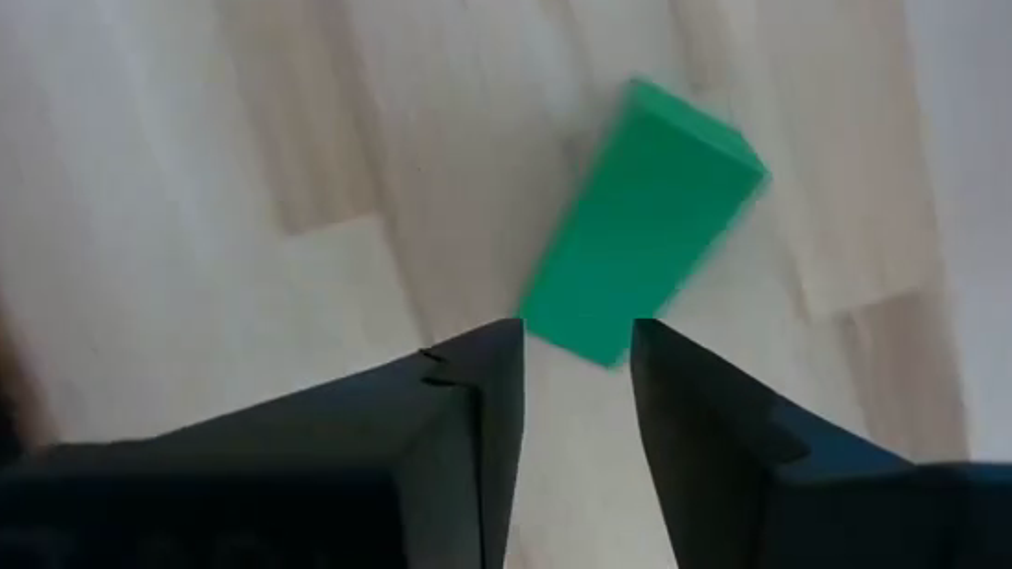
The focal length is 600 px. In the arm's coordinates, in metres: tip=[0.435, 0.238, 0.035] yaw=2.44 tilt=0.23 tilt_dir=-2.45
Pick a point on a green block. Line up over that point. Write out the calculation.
Green block: pixel (640, 221)
Spot straight below the gripper: (565, 312)
Gap right in the picture ≈ 0.015 m
Gap up in the picture ≈ 0.021 m
Picture right, in the arm's axes = (cos(yaw), sin(yaw)) = (cos(2.44), sin(2.44)) = (-0.764, 0.645)
Picture up, in the arm's axes = (-sin(yaw), cos(yaw)) = (-0.645, -0.764)
Move = gap right * picture right + gap up * picture up = 0.015 * (-0.764, 0.645) + 0.021 * (-0.645, -0.764) = (-0.025, -0.006) m
Goal = tip + move = (0.435, 0.238) + (-0.025, -0.006) = (0.410, 0.232) m
Distance to move = sqrt((-0.025)^2 + (-0.006)^2) = 0.026 m
Already lined up (within 0.02 m)? 0.026 >= 0.02, so no
